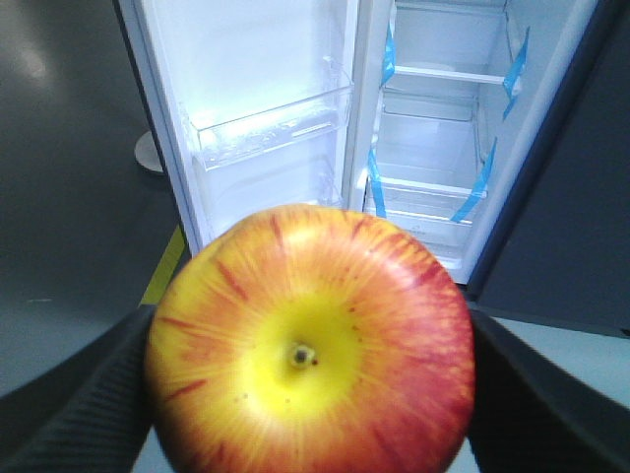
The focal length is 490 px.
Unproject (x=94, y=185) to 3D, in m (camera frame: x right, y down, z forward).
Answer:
(-0.769, -0.125, 1.718)

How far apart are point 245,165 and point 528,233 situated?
26.12 inches

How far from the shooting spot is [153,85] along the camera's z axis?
2.328 feet

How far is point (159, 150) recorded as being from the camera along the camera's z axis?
81.3 cm

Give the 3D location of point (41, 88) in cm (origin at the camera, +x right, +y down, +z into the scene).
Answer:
(-116.2, -57.1, 210.1)

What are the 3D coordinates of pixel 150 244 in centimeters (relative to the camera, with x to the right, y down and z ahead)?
(-51.6, 7.5, 154.5)

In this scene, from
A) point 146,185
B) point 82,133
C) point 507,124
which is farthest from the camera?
point 82,133

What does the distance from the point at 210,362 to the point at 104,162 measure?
1876mm

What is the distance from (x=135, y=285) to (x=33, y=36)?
5.411 feet

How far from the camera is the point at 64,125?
76.33 inches

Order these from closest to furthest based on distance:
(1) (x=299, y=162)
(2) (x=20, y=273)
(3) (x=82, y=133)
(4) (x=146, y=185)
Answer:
(1) (x=299, y=162), (2) (x=20, y=273), (4) (x=146, y=185), (3) (x=82, y=133)

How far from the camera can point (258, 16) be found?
28.36 inches

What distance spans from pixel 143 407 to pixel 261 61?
73.4 centimetres

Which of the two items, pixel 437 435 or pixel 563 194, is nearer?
pixel 437 435

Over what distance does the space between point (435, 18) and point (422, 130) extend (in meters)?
0.316

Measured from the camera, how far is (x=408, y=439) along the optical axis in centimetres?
8.7

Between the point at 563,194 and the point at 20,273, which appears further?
the point at 20,273

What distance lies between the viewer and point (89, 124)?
6.374 ft

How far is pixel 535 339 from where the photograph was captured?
1.336 m

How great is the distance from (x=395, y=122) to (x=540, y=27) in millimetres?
544

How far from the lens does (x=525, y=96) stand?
40.29 inches

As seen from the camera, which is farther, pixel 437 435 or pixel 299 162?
pixel 299 162

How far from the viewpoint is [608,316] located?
4.231ft
